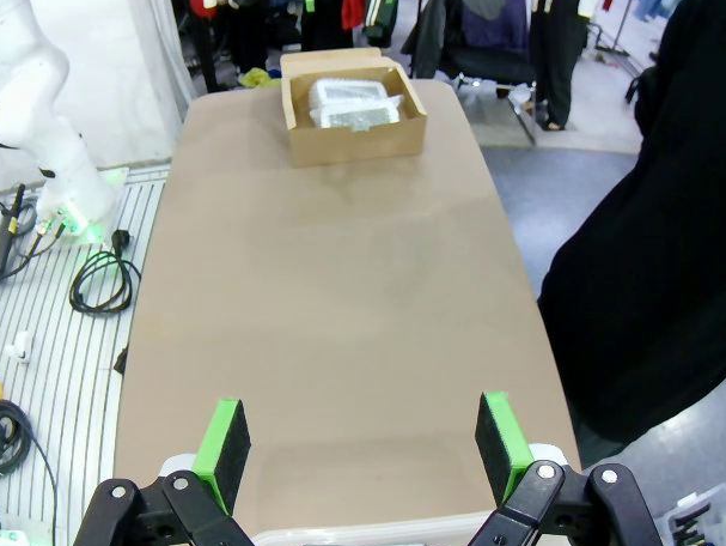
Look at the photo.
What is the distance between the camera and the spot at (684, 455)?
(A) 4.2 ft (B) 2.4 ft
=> (A)
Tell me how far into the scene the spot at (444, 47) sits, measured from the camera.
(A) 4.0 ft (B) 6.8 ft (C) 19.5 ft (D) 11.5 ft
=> (B)
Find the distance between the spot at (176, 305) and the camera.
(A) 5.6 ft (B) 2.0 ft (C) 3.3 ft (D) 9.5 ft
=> (B)
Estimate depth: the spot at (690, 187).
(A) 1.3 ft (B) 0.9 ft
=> (A)
